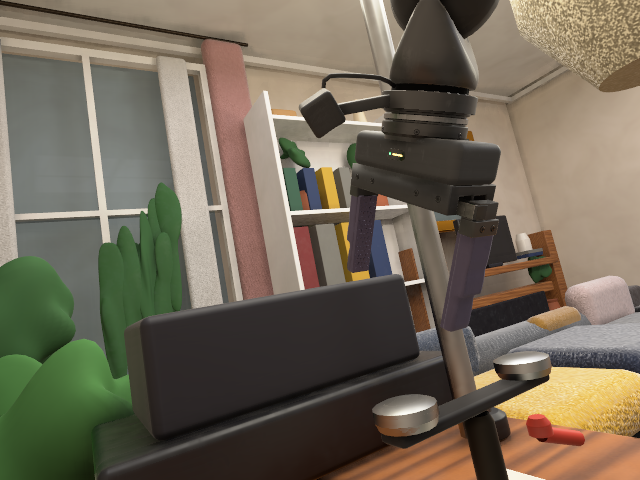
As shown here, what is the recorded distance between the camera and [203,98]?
2.635m

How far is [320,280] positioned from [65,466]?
1869 millimetres

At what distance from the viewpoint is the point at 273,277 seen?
2439 millimetres

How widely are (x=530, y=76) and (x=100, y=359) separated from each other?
16.000 ft

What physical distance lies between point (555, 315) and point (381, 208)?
1.131 meters

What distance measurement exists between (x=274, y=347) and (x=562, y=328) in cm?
214.4

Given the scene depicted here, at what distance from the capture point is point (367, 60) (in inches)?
134.32

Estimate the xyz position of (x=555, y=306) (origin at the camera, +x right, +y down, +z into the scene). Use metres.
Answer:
(2.028, 0.573, 3.496)

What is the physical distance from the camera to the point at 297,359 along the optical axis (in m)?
0.467

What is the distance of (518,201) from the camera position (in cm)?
440.7

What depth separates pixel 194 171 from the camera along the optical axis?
2431 mm

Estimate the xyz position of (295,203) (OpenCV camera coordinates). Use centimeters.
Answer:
(-14.1, -21.0, 233.5)

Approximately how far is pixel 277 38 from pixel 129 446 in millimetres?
3014

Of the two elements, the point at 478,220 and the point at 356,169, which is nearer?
the point at 478,220

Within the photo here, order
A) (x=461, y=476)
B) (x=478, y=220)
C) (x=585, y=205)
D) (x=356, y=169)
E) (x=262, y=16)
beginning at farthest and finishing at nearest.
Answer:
1. (x=585, y=205)
2. (x=262, y=16)
3. (x=461, y=476)
4. (x=356, y=169)
5. (x=478, y=220)

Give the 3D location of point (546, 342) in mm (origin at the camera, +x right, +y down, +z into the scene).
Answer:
(1000, 453, 1792)

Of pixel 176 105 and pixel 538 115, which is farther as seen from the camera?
pixel 538 115

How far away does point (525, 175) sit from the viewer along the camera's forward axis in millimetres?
4588

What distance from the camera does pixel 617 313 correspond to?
7.727ft

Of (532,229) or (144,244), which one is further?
(532,229)

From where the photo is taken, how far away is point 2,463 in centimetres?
51.8

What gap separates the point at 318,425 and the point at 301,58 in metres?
3.219

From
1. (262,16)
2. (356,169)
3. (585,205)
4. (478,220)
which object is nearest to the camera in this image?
(478,220)
